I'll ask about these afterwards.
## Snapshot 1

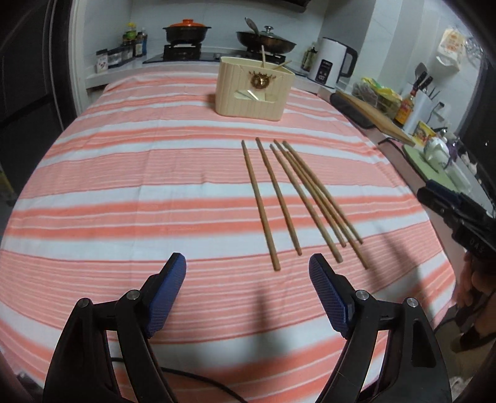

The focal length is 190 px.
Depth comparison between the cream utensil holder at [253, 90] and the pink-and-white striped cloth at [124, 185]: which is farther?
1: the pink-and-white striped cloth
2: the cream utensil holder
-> 2: the cream utensil holder
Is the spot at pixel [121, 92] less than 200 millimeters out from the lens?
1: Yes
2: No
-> 2: No
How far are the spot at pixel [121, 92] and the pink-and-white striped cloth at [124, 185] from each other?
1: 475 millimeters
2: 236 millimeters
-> 1: 475 millimeters
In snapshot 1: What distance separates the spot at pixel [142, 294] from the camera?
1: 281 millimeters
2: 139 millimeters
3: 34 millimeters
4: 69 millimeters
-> 4: 69 millimeters
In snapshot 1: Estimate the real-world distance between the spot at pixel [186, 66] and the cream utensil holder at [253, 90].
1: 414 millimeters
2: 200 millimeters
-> 1: 414 millimeters
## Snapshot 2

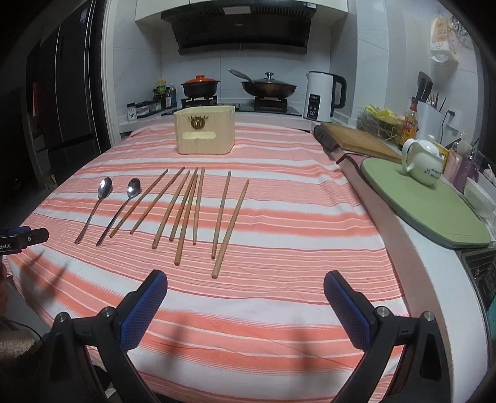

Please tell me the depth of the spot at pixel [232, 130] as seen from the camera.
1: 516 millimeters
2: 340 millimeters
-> 1: 516 millimeters
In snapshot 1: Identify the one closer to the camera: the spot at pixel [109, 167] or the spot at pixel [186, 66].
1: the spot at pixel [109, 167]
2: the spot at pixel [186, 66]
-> 1: the spot at pixel [109, 167]
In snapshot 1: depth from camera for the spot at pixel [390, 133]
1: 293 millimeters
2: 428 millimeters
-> 2: 428 millimeters
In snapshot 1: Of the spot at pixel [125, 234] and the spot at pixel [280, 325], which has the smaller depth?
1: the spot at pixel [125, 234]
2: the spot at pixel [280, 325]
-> 2: the spot at pixel [280, 325]
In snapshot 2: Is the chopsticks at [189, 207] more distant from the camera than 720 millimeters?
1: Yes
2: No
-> 2: No
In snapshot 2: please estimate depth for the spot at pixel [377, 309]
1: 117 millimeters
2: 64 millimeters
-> 2: 64 millimeters
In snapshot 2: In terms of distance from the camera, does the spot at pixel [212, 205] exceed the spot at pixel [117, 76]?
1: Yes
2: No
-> 2: No
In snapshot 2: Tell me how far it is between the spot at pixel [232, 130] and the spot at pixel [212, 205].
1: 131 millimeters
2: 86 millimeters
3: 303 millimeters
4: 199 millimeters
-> 3: 303 millimeters
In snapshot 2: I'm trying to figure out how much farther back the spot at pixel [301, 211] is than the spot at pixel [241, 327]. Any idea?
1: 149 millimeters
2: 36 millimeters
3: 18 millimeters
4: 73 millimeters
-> 1: 149 millimeters
